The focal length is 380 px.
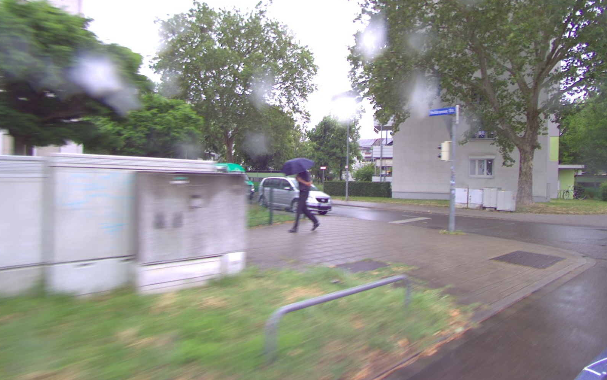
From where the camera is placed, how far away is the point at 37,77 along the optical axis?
7.26 m

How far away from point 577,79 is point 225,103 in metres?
27.8

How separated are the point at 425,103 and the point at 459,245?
22764 millimetres

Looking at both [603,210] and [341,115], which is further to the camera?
[341,115]

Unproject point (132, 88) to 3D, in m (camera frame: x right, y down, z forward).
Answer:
(-3.88, -2.22, 8.39)

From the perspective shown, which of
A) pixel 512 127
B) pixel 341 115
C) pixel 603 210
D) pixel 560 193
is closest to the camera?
pixel 603 210

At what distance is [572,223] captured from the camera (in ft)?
48.5

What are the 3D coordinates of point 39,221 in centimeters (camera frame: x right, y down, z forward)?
(-298, 34, 419)

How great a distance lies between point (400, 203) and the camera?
76.8 feet

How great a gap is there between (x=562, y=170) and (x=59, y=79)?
39926 millimetres

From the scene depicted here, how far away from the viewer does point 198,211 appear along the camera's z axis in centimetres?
488

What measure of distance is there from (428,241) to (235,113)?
29.0 metres

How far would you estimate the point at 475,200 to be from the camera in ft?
67.9

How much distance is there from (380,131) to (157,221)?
33.0m

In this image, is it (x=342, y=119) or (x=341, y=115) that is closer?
(x=342, y=119)

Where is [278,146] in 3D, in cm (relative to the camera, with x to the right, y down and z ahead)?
(-320, -540, 4811)

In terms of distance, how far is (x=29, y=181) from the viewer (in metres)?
4.12

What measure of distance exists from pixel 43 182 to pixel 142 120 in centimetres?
1303

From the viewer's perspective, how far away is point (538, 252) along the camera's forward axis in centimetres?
828

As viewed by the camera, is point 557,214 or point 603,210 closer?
point 557,214

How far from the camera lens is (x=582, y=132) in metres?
35.9

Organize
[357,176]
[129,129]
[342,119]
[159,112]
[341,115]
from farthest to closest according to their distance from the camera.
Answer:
[341,115], [342,119], [357,176], [159,112], [129,129]

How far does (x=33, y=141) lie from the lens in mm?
8144
